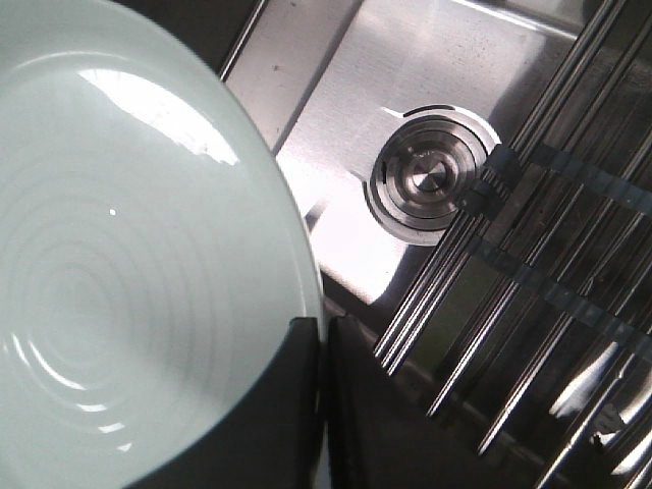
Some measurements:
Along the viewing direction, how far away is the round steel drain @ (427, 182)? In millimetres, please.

476 mm

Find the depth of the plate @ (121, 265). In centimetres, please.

14.9 cm

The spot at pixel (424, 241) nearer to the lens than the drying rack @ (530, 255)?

no

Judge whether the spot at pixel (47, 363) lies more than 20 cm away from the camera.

no

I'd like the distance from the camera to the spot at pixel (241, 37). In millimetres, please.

563 mm

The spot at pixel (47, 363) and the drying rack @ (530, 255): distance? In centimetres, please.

26.9 cm

